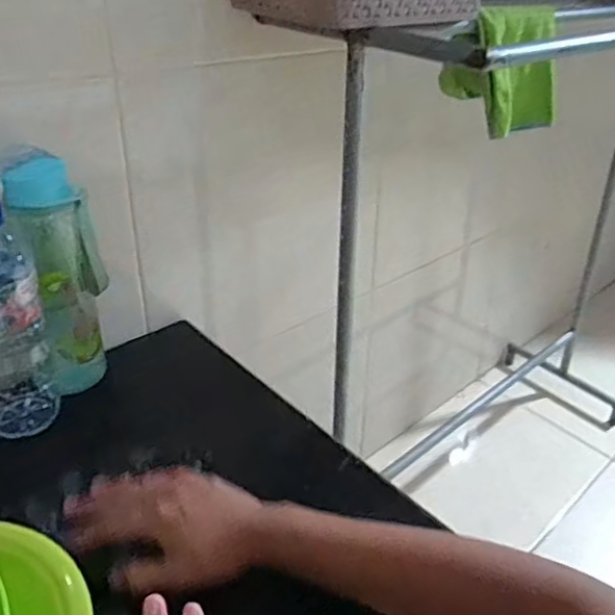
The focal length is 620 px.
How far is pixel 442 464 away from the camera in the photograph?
4.524 ft

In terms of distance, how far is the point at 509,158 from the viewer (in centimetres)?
134.7

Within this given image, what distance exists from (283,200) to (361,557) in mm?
526

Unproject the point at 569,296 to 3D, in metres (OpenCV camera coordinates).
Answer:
(0.602, -0.026, 1.375)

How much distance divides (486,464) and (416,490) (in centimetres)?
16.7

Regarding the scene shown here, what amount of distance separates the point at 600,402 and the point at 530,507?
0.289 metres

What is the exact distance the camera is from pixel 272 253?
879mm

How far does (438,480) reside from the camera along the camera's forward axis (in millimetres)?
1374

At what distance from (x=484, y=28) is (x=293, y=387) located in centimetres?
57.5

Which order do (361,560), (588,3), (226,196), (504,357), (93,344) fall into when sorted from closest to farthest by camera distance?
(361,560), (93,344), (226,196), (588,3), (504,357)

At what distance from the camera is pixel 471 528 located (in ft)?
4.365

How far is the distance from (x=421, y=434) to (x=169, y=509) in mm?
1003

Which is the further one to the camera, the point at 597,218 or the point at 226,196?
the point at 597,218

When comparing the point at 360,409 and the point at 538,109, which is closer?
the point at 538,109

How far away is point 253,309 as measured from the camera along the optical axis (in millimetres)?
902

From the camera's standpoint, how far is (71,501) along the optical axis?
516 mm

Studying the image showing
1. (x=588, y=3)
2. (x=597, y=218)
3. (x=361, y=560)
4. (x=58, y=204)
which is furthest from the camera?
(x=597, y=218)

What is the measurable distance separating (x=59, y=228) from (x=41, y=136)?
3.54 inches

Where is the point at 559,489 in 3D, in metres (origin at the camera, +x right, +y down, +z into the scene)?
(0.540, 0.389, 1.315)

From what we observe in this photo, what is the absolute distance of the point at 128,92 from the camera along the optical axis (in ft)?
2.067

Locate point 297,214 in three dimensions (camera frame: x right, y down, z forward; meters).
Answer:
(-0.014, -0.130, 0.859)

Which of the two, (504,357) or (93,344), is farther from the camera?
(504,357)

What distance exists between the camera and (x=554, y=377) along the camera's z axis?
145.2cm
